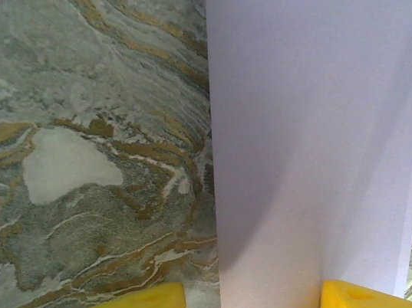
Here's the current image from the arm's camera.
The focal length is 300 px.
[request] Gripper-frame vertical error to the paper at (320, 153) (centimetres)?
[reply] 3.9 up
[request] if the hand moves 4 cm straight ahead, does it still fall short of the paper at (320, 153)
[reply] No.
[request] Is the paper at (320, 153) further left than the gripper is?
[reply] No.
